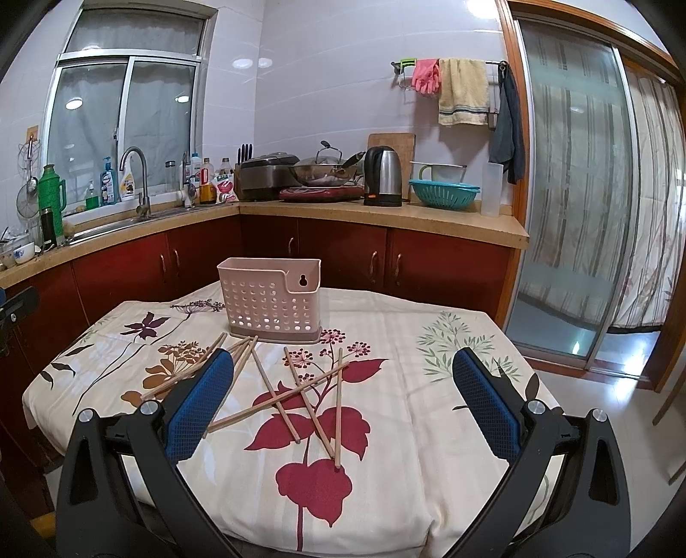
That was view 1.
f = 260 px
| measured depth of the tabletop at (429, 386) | 371 mm. |
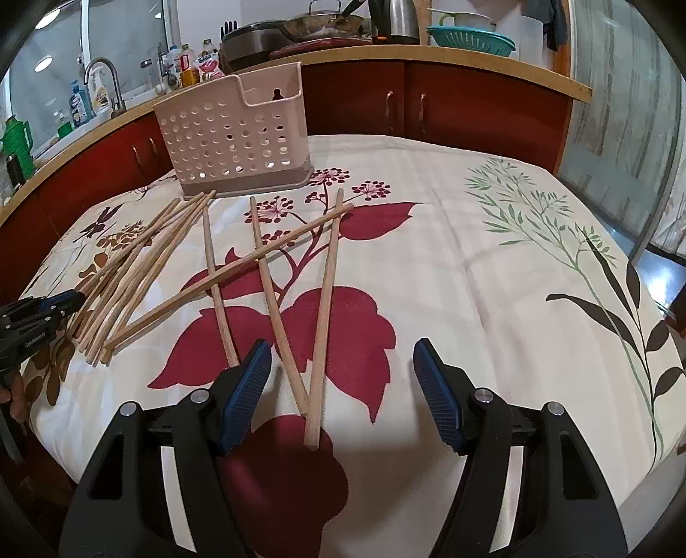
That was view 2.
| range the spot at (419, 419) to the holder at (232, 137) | 306 mm. |
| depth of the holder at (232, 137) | 245 mm. |
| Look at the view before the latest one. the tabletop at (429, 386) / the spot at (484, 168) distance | 878 mm. |
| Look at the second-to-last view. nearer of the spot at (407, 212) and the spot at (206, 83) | The spot at (407, 212). |
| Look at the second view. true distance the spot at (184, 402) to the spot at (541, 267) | 250 mm. |
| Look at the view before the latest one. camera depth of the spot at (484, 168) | 866 mm. |
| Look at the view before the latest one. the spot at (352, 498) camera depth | 205 mm. |
